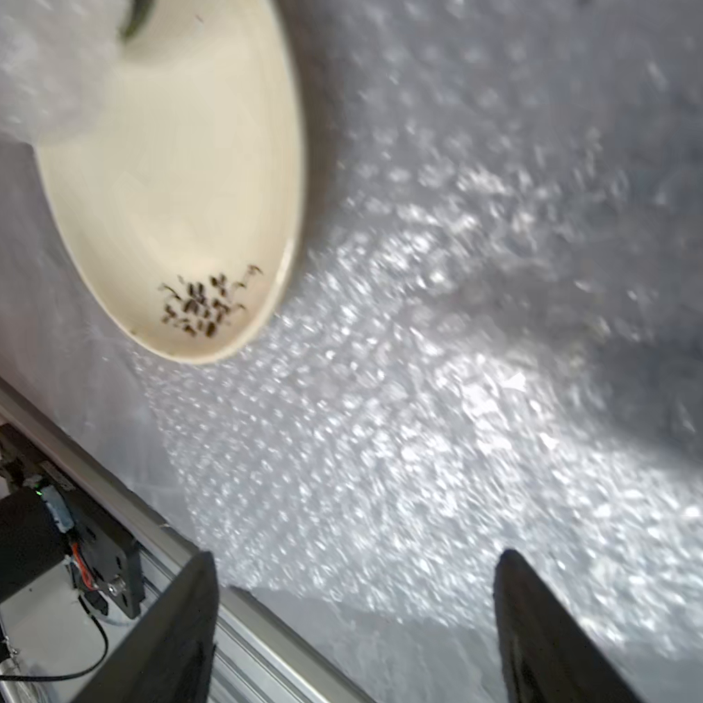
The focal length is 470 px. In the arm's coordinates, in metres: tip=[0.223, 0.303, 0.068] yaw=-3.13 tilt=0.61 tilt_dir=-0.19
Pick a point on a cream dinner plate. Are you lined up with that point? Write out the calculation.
Cream dinner plate: pixel (180, 192)
Spot straight below the gripper: (475, 430)
Error right in the image ≈ -0.124 m
Error up in the image ≈ 0.058 m
Image right, in the arm's axes = (cos(yaw), sin(yaw)) = (cos(-3.13), sin(-3.13)) = (-1.000, -0.012)
Image up, in the arm's axes = (-sin(yaw), cos(yaw)) = (0.012, -1.000)
Move = error right · image right + error up · image up = -0.124 · (-1.000, -0.012) + 0.058 · (0.012, -1.000) = (0.125, -0.057) m
Goal = tip + move = (0.223, 0.303) + (0.125, -0.057) = (0.348, 0.246) m
Length of the move = √(0.125² + (-0.057)²) = 0.137 m
Lined up (within 0.02 m)? 0.137 ≥ 0.02, so no
